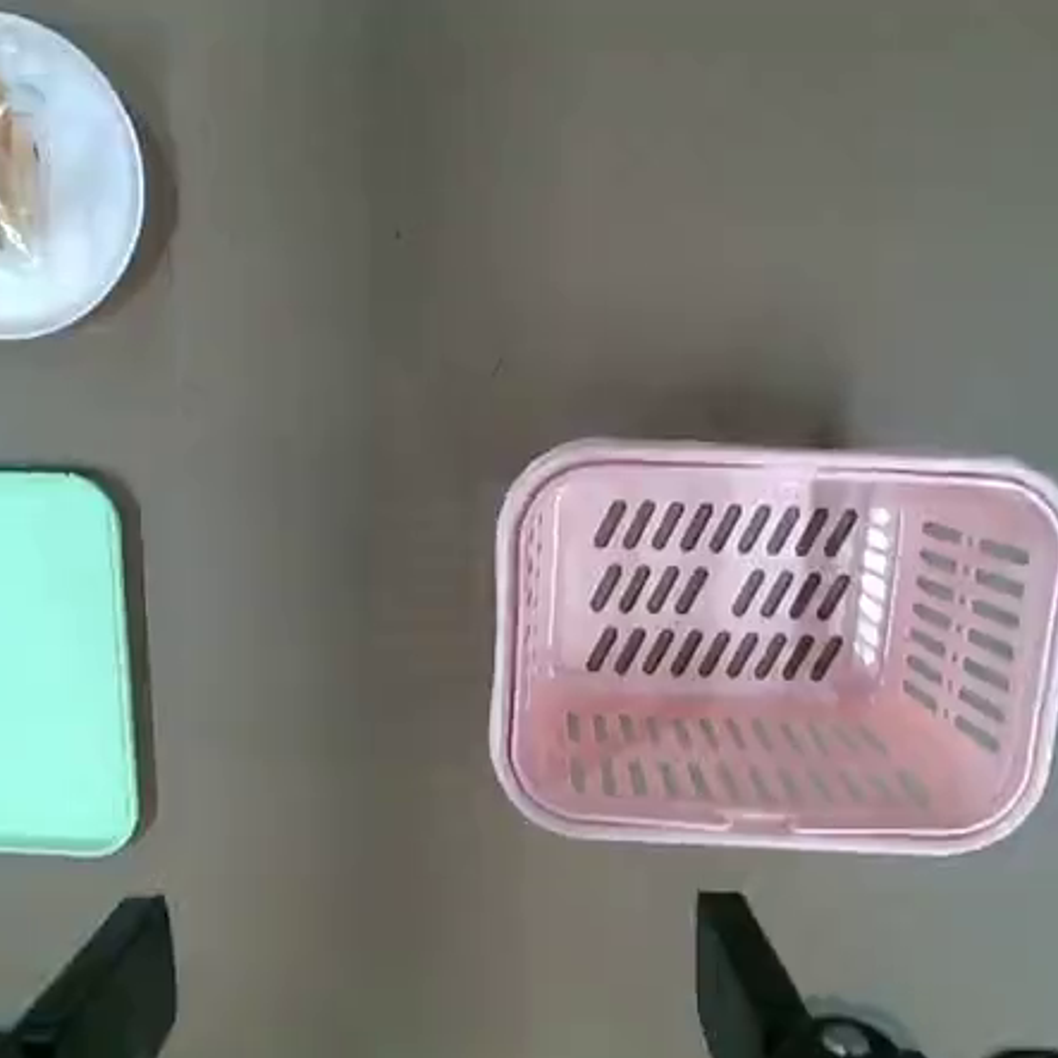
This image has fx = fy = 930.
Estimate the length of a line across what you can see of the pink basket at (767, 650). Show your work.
Actual size ≈ 19.5 cm
Opposite edges: (776, 847), (795, 454)
Size in pixels = √((795 - 776)² + (847 - 454)²) = 393 px
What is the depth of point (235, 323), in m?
0.577
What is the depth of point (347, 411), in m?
0.584
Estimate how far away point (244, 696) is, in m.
0.624
